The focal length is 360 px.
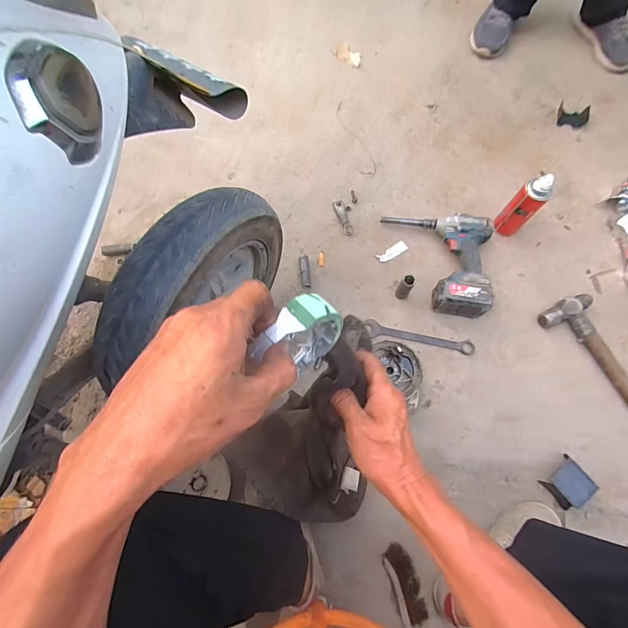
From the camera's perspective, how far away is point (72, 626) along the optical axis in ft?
0.627

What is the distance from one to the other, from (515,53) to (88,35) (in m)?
1.206

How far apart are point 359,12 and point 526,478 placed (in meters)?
1.387

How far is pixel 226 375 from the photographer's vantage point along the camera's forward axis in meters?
0.202

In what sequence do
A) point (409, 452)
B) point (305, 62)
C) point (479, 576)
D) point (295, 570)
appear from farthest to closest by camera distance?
point (305, 62), point (295, 570), point (409, 452), point (479, 576)

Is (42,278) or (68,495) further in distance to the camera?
(42,278)

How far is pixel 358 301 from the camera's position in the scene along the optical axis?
820 millimetres

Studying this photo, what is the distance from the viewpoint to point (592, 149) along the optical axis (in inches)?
37.69

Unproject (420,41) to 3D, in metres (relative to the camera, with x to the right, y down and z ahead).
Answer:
(0.323, -0.828, 1.077)

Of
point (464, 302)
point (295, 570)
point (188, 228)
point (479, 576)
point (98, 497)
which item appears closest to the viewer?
point (98, 497)

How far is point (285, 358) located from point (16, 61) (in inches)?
12.06

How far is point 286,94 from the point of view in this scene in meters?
1.013

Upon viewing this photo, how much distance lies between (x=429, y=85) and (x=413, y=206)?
41.0 cm

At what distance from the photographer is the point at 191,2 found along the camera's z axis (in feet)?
3.751

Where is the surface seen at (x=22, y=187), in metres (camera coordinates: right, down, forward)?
(-0.223, -0.097, 0.272)

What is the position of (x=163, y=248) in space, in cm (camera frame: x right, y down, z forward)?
(-17.7, -7.7, 41.7)

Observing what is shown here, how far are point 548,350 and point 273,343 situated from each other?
29.90 inches

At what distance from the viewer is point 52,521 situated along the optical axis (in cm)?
17.9

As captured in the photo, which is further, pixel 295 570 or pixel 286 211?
pixel 286 211

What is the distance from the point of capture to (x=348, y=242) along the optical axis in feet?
2.837

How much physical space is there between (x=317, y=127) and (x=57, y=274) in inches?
32.98

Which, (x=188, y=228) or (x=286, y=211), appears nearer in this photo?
(x=188, y=228)

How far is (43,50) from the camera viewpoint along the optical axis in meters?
0.287
